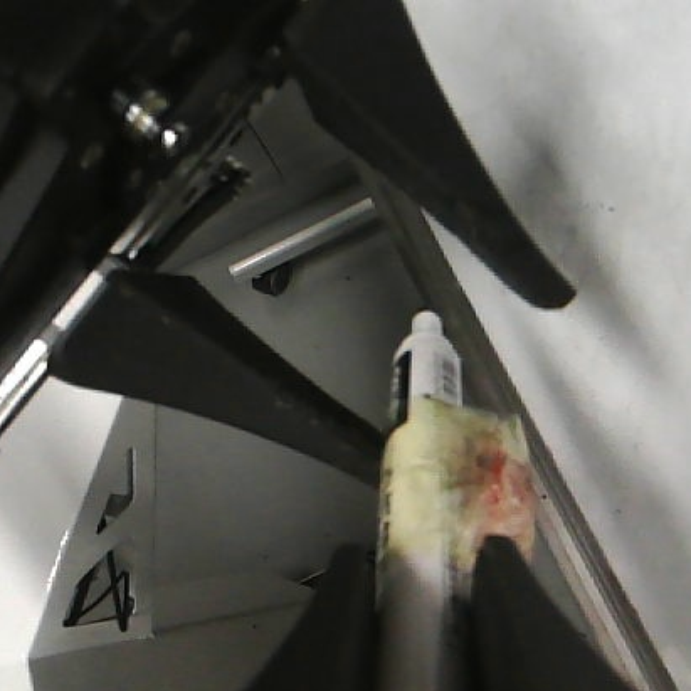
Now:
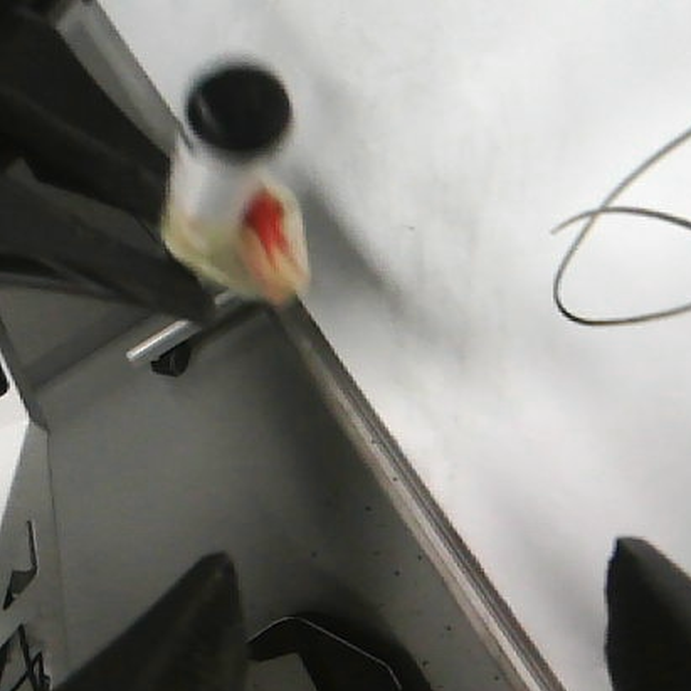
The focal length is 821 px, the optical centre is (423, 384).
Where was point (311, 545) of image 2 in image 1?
hidden
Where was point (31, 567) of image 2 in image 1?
[128, 492]
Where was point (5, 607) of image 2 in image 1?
[99, 531]
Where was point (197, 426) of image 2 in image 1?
[291, 349]
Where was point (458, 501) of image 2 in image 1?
[620, 535]
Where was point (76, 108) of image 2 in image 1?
moved
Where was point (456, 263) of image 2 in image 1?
[669, 261]
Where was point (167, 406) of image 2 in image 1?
[263, 325]
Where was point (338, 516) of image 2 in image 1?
hidden
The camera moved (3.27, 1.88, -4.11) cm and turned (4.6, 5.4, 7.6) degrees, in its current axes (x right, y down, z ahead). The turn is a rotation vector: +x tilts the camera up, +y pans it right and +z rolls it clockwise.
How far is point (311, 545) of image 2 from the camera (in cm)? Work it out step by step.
Same point in image 1: hidden, so can't triangulate
Estimated depth ≈ 122.7 cm
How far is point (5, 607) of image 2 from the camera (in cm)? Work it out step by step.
Same point in image 1: (99, 531)
Lens distortion: small
Corrected for the turn = (99, 531) rotated by (-4.6, -5.4, -7.6) degrees = (27, 658)
Disparity in y = 658 - 607 = 51 px
Pixels from centre = 658 - 384 = 274 px
Depth = (focal length * move down - pixels from centre * move ahead) / disparity = (821 * 1.88 - 274 * (-4.11)) / 51 = (1543.48 - (-1126.14)) / 51 = 2669.62 / 51 = 52.3 cm
